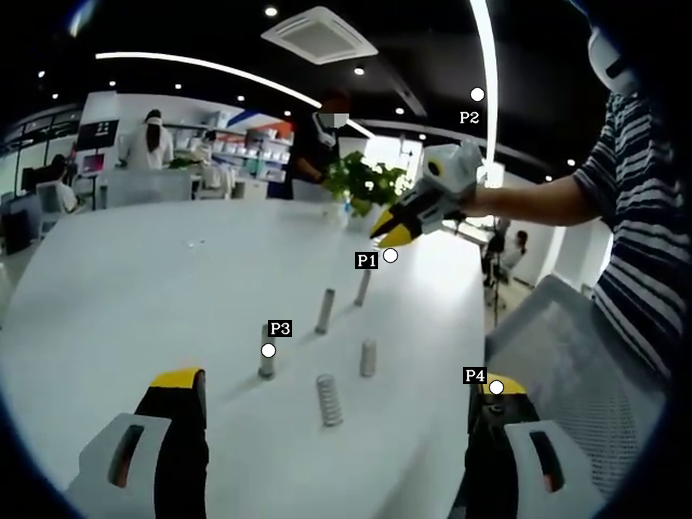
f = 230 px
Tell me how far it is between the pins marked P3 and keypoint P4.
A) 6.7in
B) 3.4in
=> A
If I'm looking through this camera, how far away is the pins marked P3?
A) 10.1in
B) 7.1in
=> B
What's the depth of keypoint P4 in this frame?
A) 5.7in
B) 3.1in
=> B
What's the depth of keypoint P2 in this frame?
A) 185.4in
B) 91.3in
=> B
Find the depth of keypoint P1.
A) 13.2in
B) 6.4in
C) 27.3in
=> C
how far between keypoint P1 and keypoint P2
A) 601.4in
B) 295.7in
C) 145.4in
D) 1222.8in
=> C
